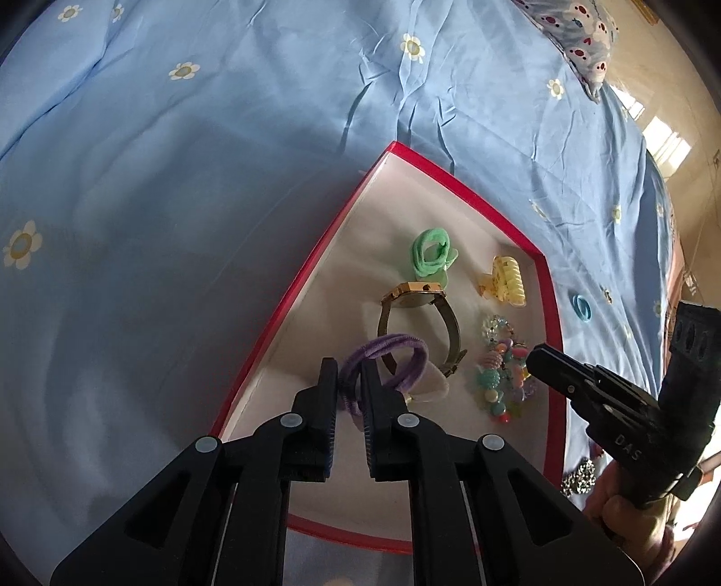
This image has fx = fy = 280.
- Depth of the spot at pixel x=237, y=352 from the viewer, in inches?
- About 4.8 in
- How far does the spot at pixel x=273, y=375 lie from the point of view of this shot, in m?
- About 0.121 m
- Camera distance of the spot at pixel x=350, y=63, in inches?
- About 11.3 in
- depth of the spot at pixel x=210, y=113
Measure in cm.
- About 22.2 cm
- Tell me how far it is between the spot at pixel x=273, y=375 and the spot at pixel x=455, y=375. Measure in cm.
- About 11.0 cm
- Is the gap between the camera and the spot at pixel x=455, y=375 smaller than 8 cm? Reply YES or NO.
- NO
